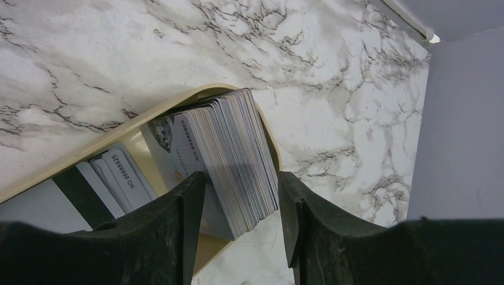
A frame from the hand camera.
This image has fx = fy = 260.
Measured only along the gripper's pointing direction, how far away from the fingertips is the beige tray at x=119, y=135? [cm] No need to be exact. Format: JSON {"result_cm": 1}
